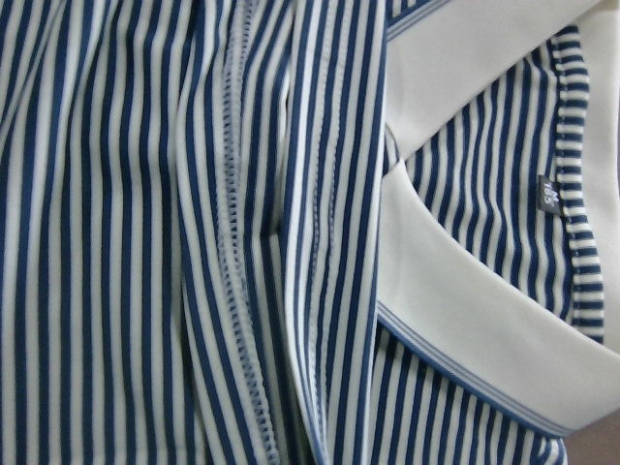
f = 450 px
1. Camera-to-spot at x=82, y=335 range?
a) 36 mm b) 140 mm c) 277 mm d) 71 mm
b) 140 mm
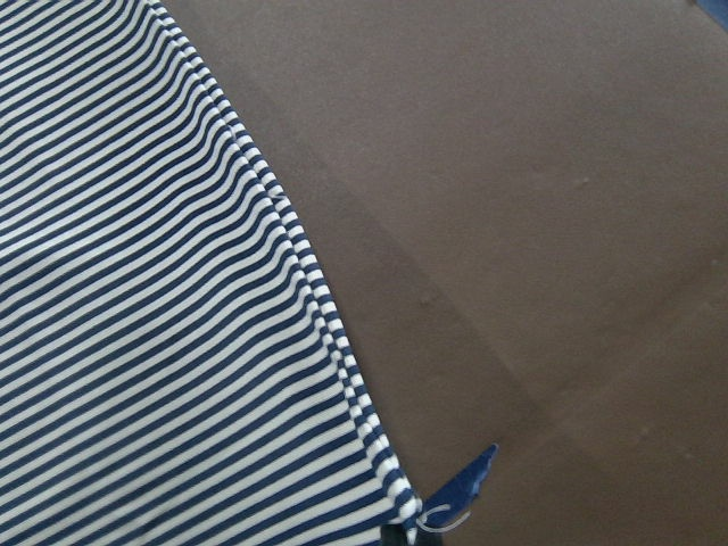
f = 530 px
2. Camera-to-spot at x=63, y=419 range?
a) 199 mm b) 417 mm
a) 199 mm
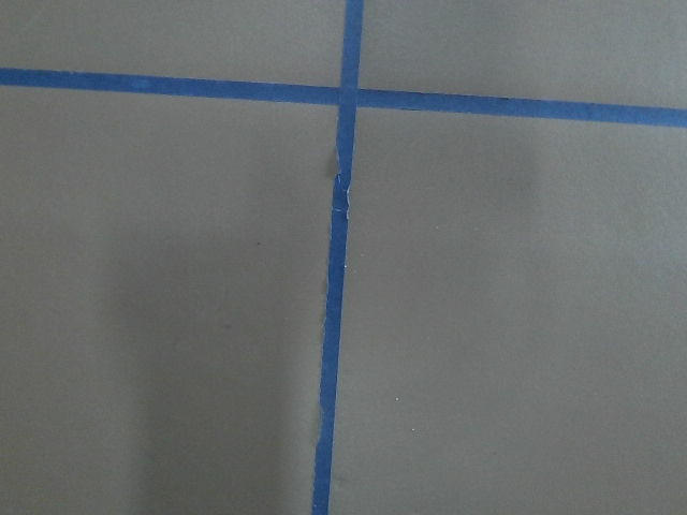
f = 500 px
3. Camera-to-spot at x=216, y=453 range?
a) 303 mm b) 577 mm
a) 303 mm
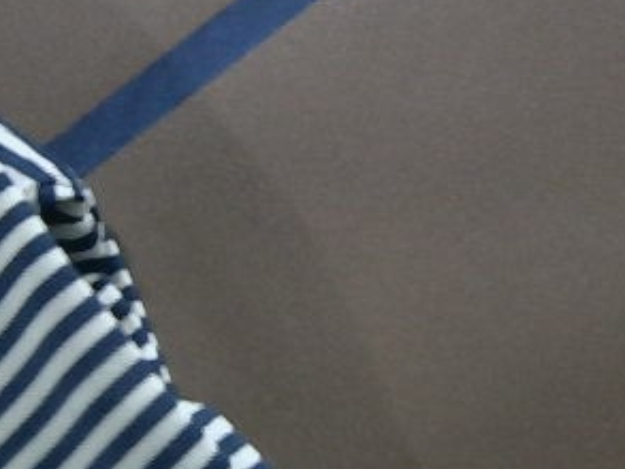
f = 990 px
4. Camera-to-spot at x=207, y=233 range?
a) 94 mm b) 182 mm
b) 182 mm
